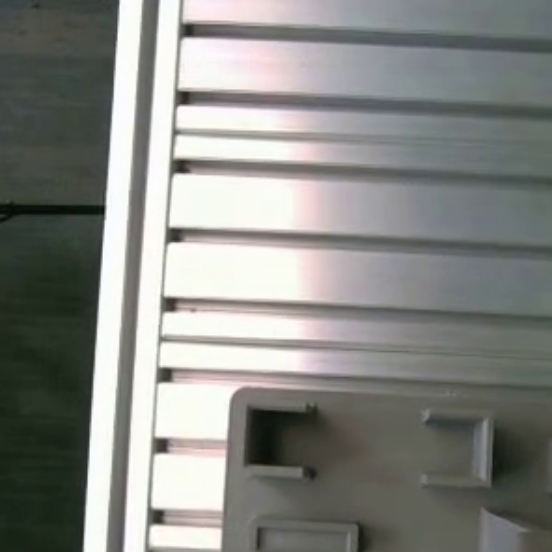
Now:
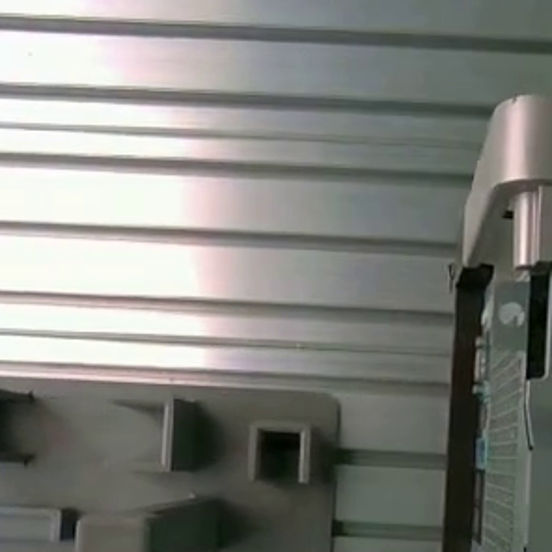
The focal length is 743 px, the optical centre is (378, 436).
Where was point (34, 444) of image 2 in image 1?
[316, 458]
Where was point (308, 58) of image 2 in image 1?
out of view
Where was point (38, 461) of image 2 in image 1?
[321, 475]
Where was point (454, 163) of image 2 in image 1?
out of view
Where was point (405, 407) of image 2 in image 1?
out of view
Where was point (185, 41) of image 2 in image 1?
[464, 54]
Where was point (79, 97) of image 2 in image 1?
[357, 109]
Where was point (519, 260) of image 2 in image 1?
out of view
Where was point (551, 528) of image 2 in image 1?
out of view
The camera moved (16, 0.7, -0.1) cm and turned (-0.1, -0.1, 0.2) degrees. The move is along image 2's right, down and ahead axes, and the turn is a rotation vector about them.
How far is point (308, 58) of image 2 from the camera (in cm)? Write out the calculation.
In image 1: out of view, so can't triangulate
Estimated depth: about 42.1 cm
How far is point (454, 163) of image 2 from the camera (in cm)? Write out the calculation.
In image 1: out of view, so can't triangulate
Estimated depth: about 41.8 cm
